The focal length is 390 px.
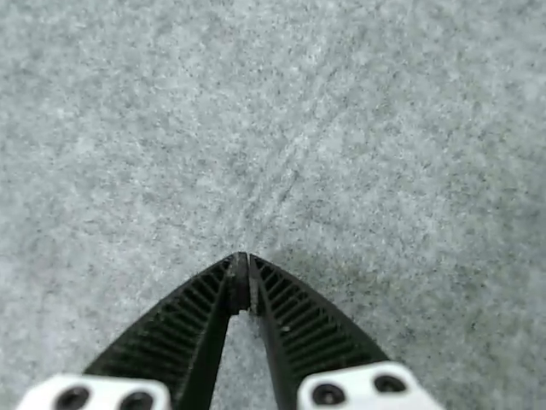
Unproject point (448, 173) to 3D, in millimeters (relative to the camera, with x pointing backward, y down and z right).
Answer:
(-131, -9, 62)

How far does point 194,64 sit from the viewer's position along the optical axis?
0.14 m

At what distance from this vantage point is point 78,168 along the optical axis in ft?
0.46

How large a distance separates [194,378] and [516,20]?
151 mm

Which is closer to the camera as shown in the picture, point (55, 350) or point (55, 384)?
point (55, 384)

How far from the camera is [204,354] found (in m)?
0.09

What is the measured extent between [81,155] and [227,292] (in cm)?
7.6

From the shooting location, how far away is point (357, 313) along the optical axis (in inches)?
5.08

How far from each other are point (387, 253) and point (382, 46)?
0.07 metres

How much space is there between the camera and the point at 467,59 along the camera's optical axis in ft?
0.44

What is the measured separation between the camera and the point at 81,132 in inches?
5.61

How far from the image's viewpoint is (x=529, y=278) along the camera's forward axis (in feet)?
0.41

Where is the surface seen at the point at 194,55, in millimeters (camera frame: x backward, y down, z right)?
(-143, -53, -25)

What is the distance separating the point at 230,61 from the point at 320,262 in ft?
0.26

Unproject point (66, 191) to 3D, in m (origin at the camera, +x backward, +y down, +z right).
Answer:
(-0.141, -0.003, -0.071)

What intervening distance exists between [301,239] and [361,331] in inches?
1.86

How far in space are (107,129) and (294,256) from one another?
0.268 ft

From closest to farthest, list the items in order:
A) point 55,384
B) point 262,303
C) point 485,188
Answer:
point 55,384 < point 262,303 < point 485,188

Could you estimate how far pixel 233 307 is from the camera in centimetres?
11.6

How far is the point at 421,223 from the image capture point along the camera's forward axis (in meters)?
0.13

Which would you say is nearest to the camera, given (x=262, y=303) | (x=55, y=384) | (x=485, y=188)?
(x=55, y=384)

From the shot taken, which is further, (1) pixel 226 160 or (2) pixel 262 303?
(1) pixel 226 160
